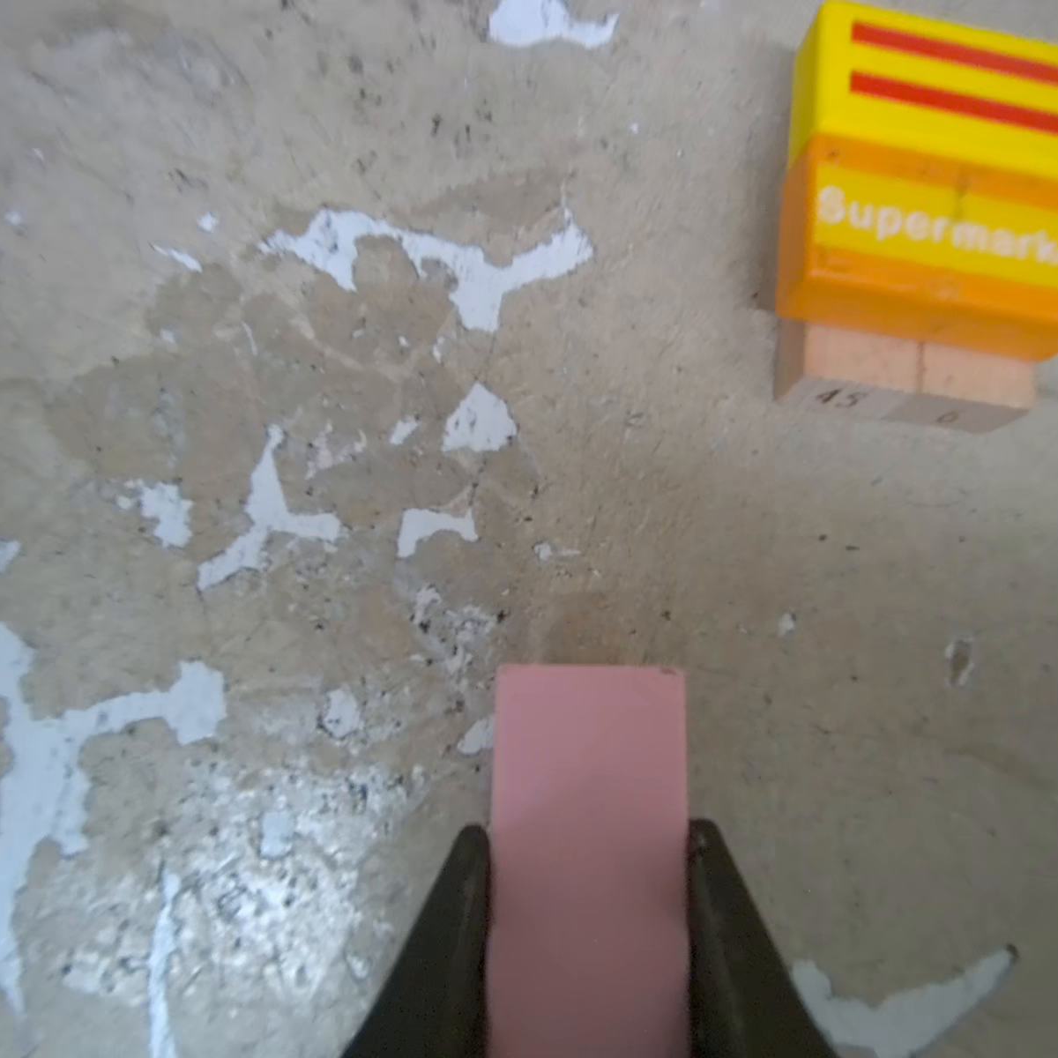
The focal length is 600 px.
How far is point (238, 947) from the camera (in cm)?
10.5
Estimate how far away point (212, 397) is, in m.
0.121
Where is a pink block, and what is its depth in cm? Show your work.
Pixel: (586, 967)
Endpoints: (492, 861), (686, 861)
Apparent span = 686 - 492 = 194 px
Real span ~ 2.8 cm
Depth = focal length * real span / apparent span = 600 * 2.8 / 194 = 8.7 cm
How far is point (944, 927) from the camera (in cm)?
11.7
